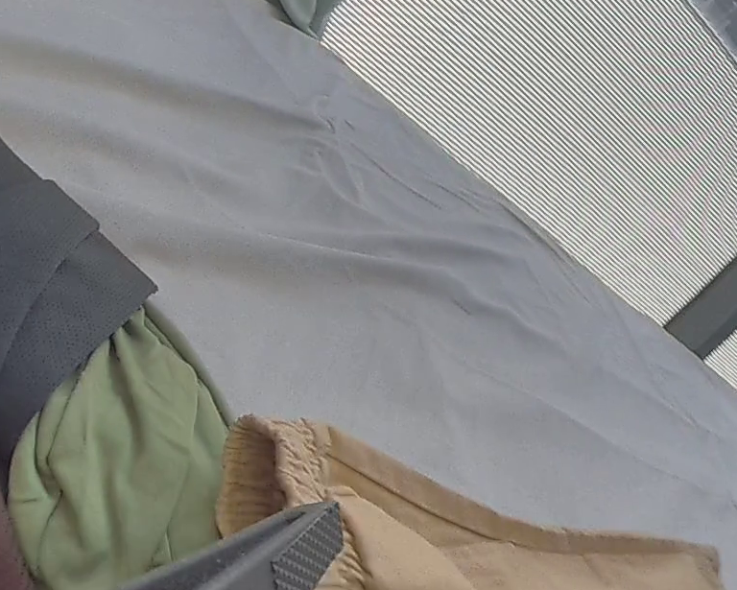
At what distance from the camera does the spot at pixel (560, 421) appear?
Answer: 43.5 centimeters
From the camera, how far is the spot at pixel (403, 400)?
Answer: 33.0 centimeters
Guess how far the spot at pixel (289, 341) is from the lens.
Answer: 30.7 centimeters
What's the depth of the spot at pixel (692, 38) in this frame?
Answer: 89.1 centimeters
